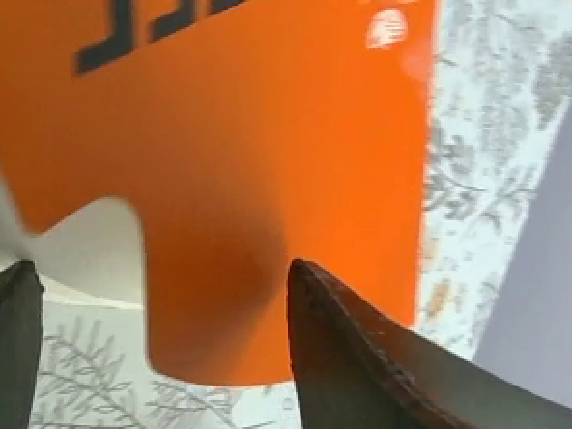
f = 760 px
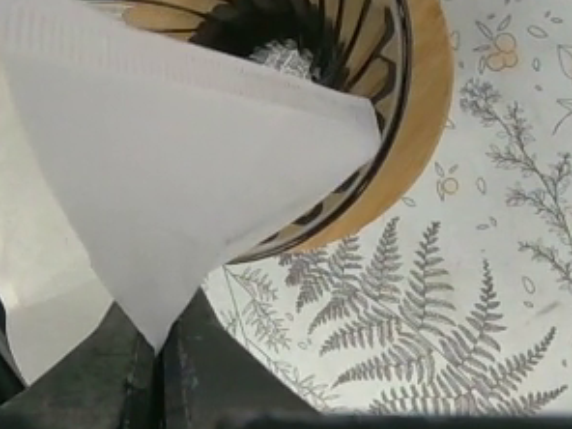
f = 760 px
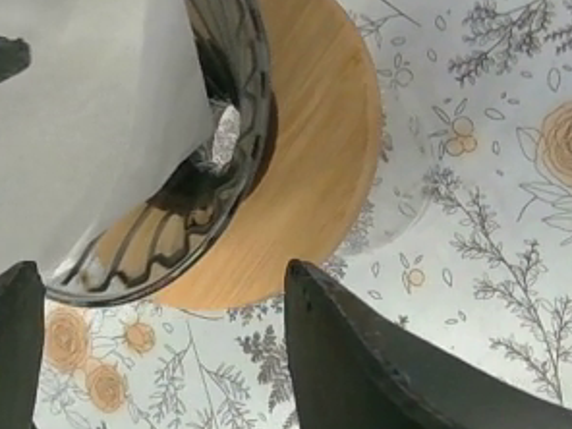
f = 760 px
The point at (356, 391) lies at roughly 96 millimetres from the camera.
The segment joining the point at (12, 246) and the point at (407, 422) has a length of 128 millimetres.
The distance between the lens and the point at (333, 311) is 114 millimetres.
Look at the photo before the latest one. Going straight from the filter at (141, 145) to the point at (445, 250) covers 292 millimetres.
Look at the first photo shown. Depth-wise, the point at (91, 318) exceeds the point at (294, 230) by 43 millimetres.
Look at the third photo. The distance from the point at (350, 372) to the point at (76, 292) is 112 millimetres.
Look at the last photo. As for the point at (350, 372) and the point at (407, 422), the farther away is the point at (350, 372).
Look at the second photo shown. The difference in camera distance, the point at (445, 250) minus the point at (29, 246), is 259 millimetres.
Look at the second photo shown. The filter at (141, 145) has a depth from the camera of 118 millimetres.
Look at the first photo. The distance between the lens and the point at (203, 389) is 244 millimetres.
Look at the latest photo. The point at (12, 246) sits 177 millimetres from the camera.
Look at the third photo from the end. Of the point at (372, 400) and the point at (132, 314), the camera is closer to the point at (372, 400).
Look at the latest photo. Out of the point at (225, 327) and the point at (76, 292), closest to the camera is the point at (76, 292).
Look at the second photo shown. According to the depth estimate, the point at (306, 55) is 257 millimetres from the camera.
